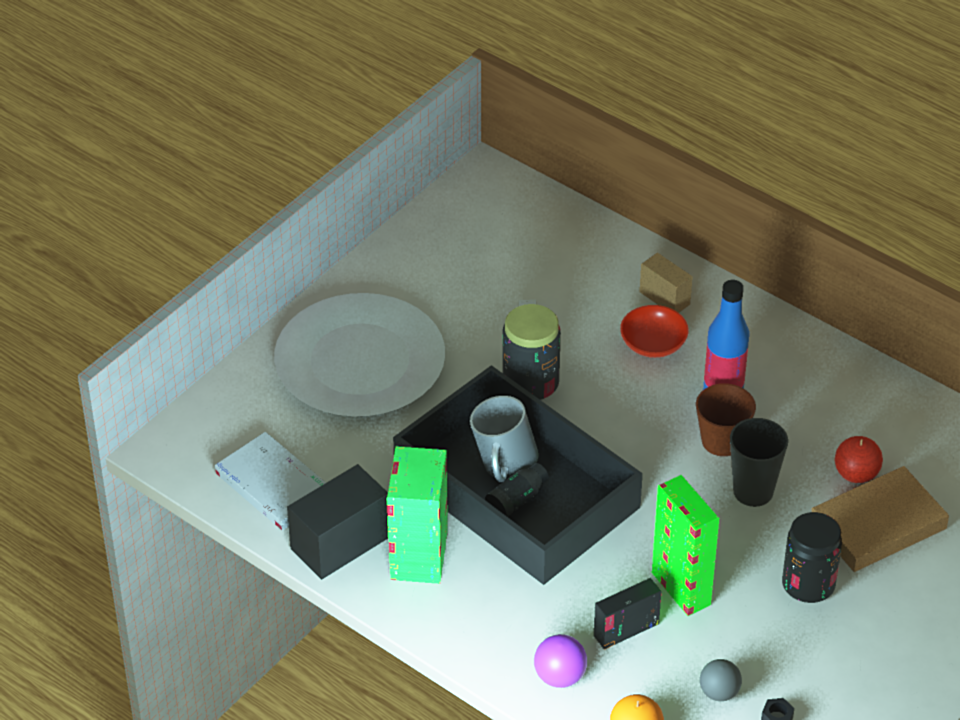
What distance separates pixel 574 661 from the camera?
11.617 ft

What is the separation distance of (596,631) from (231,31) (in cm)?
254.4

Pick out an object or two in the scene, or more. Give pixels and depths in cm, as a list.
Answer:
- box (338, 521): 366.6 cm
- jar (812, 557): 361.3 cm

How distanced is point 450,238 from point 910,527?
2.957ft

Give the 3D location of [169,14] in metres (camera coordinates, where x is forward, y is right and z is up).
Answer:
(5.858, -0.684, 0.761)

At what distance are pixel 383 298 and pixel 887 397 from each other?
779 mm

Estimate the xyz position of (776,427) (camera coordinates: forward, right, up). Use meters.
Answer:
(3.768, 0.420, -0.096)

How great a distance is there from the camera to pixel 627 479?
12.284 feet

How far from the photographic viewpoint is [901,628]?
3655mm

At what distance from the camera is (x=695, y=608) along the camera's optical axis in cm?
366.6

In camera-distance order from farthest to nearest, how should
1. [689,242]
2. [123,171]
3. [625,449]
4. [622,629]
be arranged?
[123,171] > [689,242] > [625,449] > [622,629]

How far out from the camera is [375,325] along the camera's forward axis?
159.61 inches

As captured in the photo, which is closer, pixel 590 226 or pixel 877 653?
pixel 877 653

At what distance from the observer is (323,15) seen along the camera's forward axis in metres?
5.86

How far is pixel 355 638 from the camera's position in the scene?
4663mm

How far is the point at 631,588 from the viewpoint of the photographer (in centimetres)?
360.9

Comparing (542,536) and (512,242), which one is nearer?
(542,536)

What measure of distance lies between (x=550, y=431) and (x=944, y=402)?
1.952 ft
